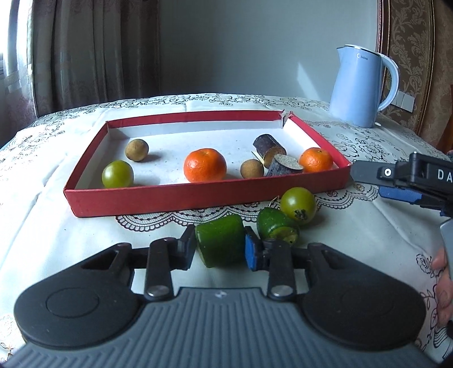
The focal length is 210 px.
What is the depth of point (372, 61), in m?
0.391
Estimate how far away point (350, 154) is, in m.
0.319
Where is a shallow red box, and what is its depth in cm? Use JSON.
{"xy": [172, 136], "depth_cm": 32.2}
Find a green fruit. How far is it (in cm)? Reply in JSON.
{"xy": [297, 202], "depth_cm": 17.0}
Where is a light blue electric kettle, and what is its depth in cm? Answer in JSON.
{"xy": [356, 95], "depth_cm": 45.9}
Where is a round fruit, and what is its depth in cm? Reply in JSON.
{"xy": [203, 165], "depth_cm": 20.4}
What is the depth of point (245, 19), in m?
0.892
